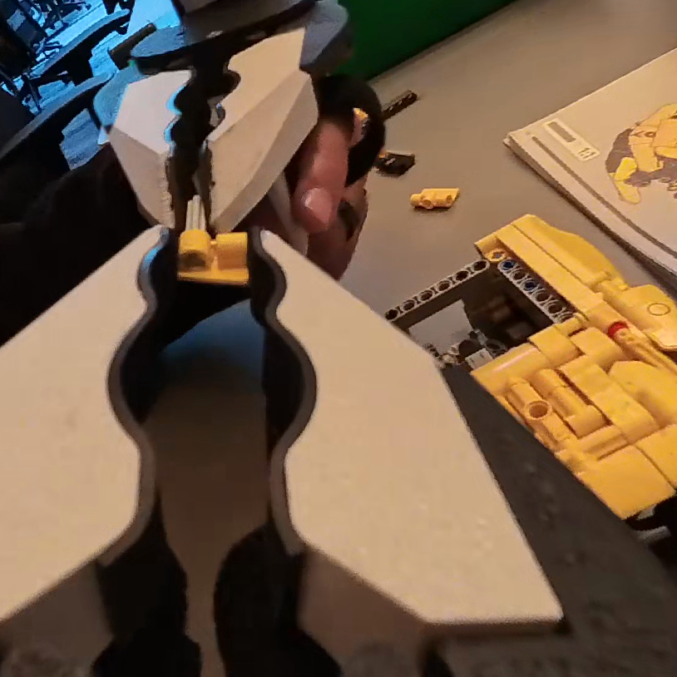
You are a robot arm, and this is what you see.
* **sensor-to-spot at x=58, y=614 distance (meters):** 0.063
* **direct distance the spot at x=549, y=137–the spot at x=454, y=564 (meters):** 0.357
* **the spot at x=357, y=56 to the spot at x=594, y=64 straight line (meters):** 0.188
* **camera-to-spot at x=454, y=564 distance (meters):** 0.073
